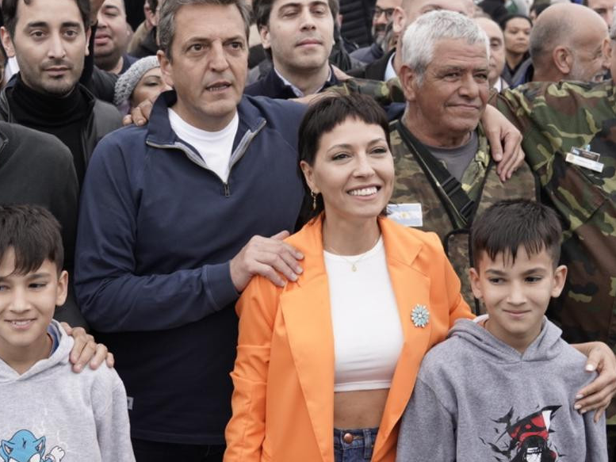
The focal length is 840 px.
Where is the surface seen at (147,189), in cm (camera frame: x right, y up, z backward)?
(-51, 13, -267)

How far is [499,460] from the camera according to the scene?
7.86 feet

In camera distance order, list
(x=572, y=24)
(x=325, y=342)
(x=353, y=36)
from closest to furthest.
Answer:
(x=325, y=342), (x=572, y=24), (x=353, y=36)

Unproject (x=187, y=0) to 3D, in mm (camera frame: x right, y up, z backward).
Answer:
(-390, 747, -2708)

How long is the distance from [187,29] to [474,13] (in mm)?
3552

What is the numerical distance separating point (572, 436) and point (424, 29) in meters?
1.47

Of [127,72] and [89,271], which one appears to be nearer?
[89,271]

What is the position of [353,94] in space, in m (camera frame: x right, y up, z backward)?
(0.15, 0.44, -2.74)

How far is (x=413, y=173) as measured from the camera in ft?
9.93

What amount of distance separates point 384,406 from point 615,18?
6.21 ft

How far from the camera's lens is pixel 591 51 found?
17.6ft

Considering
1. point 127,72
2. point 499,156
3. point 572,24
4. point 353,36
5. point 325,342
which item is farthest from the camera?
point 353,36

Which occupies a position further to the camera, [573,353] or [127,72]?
[127,72]

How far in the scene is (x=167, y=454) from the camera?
2.80 meters

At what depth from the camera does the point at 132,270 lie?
2.68m

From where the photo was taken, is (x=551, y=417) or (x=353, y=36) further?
(x=353, y=36)

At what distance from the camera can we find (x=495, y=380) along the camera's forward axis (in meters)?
2.44

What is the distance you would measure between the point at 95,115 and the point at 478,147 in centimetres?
159

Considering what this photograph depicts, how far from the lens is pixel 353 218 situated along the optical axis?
2524 millimetres

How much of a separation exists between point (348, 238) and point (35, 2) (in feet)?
5.99

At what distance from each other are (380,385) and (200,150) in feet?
3.12

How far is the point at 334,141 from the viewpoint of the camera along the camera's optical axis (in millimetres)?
2514

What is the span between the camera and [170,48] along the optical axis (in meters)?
2.75
